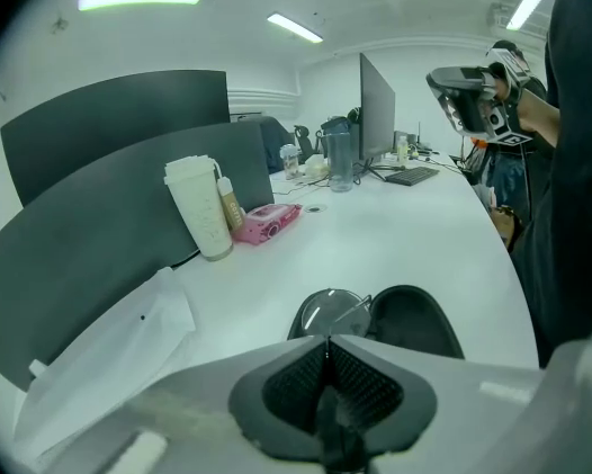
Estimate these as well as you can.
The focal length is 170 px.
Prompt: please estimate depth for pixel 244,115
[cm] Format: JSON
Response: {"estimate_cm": 283.1}

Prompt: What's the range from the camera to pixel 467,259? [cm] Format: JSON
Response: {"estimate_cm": 21.4}

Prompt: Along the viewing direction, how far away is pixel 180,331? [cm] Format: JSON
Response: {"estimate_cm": 20.5}

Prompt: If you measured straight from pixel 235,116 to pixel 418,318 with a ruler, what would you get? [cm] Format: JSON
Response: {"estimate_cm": 364.6}

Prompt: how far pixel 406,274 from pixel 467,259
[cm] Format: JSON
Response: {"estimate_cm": 13.7}

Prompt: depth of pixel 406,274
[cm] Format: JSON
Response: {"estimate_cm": 22.8}

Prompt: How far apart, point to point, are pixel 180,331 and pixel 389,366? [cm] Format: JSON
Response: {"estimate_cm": 26.9}

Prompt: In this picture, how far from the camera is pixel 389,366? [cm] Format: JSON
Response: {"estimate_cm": 5.4}

